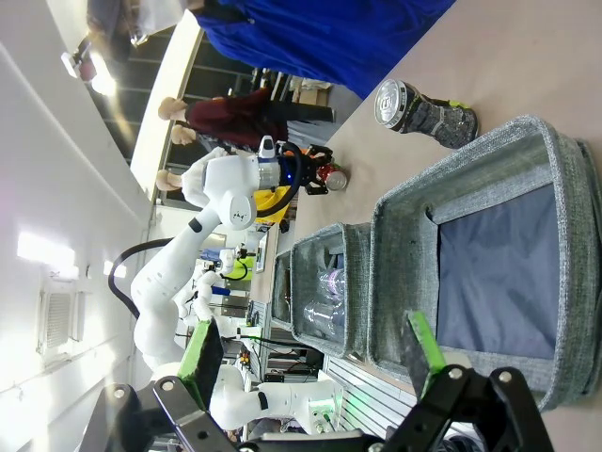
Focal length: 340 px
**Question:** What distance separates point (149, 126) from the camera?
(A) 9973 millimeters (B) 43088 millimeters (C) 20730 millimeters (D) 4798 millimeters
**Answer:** D

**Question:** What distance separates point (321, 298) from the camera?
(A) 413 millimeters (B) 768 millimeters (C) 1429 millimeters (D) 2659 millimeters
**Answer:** B

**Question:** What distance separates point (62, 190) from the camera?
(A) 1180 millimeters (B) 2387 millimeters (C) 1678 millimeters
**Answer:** B

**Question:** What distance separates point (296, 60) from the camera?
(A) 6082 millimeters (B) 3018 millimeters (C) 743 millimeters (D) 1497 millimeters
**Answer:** C

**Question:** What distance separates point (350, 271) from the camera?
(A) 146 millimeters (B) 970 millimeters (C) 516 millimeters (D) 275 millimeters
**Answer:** C

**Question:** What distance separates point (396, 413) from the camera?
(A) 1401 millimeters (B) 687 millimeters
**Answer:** B

